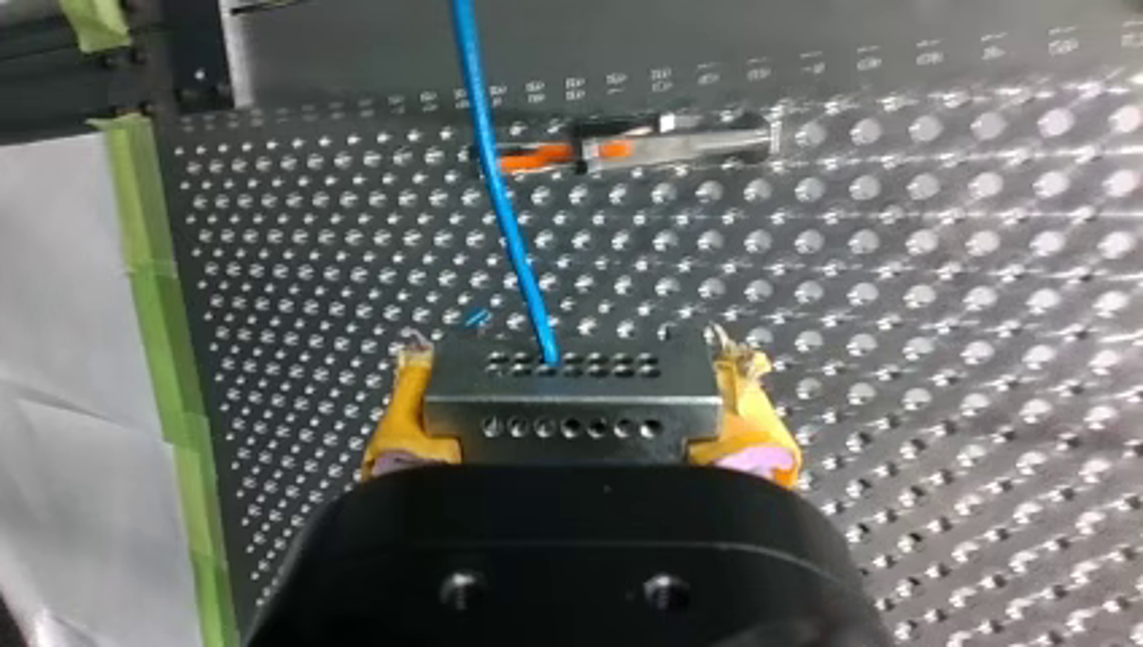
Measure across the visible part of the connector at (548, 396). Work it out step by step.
Actual span ≈ 4.3 cm
Edges: (427, 396), (718, 396)
Span in the image = 718 − 427 = 291 px
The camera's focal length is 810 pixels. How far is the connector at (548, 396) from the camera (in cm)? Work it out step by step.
Depth = focal length × actual span ÷ span in the image = 810 × 4.3 ÷ 291 = 12.0 cm
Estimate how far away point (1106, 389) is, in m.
0.28
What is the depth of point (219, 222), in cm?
48.5
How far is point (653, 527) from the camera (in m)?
0.08
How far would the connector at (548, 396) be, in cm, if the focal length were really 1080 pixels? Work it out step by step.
Depth = focal length × actual span ÷ span in the image = 1080 × 4.3 ÷ 291 = 16.0 cm
